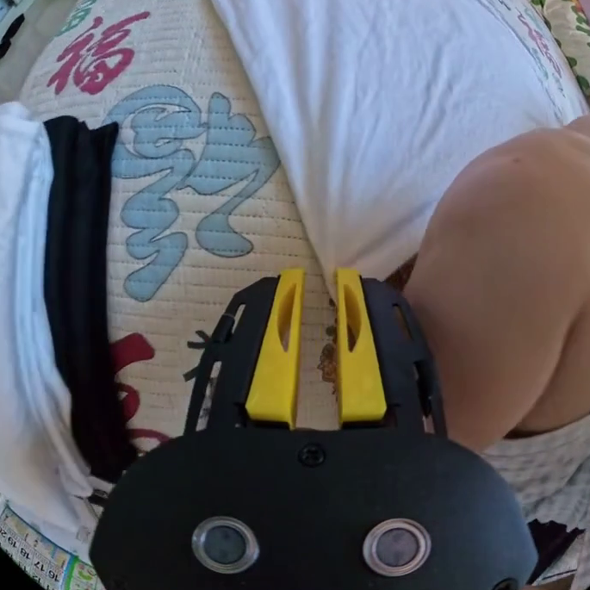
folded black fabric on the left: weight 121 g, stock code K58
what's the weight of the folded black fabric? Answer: 121 g
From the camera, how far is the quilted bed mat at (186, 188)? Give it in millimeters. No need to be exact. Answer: 165 mm
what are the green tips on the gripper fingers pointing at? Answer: The tips are yellow, not green; they point toward the white fabric.
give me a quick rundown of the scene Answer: A black gripper with yellow fingertips is held over a cream quilted cover decorated with large characters. White fabric is spread out ahead of it, and folded white and black fabric sits on the left. Someone's bare, bent leg is on the right.
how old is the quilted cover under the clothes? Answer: Can't tell its age from a photo.
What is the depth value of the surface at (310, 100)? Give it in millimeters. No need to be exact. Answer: 161 mm
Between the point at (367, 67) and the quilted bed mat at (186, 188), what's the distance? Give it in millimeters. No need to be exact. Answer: 202 mm
